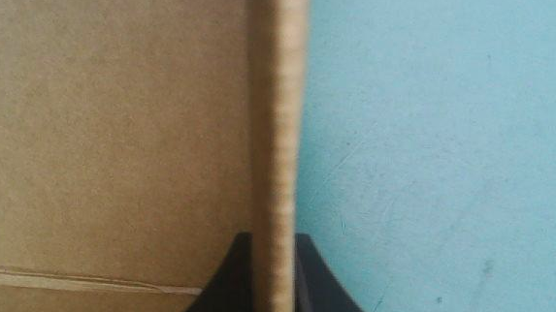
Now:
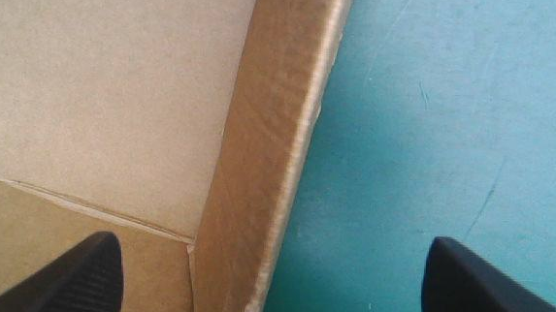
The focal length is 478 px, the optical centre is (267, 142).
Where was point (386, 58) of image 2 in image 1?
[322, 196]
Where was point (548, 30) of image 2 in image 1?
[423, 198]
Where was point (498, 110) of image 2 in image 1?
[389, 244]
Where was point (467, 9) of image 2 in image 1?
[375, 175]
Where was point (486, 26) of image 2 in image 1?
[386, 188]
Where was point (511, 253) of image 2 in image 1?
out of view
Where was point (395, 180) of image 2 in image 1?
hidden
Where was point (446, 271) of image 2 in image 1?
on the gripper
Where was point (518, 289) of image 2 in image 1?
on the gripper
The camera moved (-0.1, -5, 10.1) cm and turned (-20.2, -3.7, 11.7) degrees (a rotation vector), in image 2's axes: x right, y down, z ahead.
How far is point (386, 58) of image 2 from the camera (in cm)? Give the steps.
In image 1: (322, 196)
Lens distortion: small
Corrected for the turn = (322, 196) rotated by (20.2, 3.7, -11.7) degrees = (348, 10)
Shift in y = 10 - 58 = -48 px
Pixels from centre = 10 - 142 = -132 px
Depth = (focal length * move down - pixels from centre * move ahead) / shift = (478 * (-5) - (-132) * 10.1) / (-48) = (-2390 - (-1333.2)) / (-48) = -1056.8 / (-48) = 22.0 cm
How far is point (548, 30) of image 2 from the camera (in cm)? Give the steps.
In image 1: (423, 198)
Lens distortion: small
Corrected for the turn = (423, 198) rotated by (20.2, 3.7, -11.7) degrees = (455, -11)
Shift in x = 455 - 548 = -93 px
Pixels from centre = 455 - 267 = 188 px
Depth = (focal length * move right - pixels from centre * move ahead) / shift = (478 * (-0.1) - 188 * 10.1) / (-93) = (-47.8 - 1898.8) / (-93) = -1946.6 / (-93) = 20.9 cm
